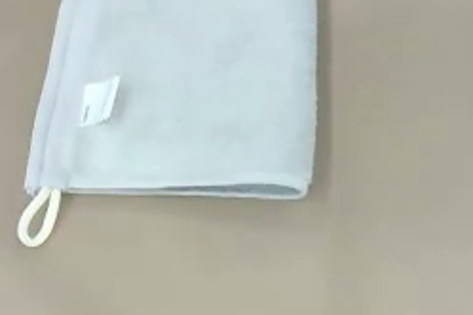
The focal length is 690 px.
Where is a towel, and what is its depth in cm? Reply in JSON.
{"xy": [179, 92], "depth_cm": 42.5}
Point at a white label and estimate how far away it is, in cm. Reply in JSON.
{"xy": [97, 93], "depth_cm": 42.8}
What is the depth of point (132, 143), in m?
0.41
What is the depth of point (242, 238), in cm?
39.3
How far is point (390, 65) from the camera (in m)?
0.43
